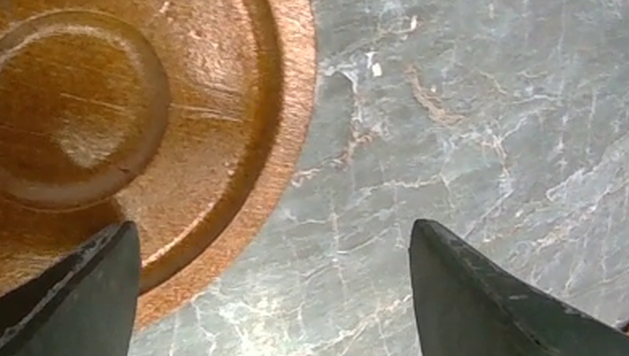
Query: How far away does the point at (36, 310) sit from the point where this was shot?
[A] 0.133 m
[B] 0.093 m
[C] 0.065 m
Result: B
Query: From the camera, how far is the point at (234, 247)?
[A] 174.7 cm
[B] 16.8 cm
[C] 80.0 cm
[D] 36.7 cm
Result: B
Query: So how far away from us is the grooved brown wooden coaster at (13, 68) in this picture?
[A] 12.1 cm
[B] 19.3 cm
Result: A
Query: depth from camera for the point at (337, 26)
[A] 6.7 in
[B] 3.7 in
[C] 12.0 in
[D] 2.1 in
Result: A
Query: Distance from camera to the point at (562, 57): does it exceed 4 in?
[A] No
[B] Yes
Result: B
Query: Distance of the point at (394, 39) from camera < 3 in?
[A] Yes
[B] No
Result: B
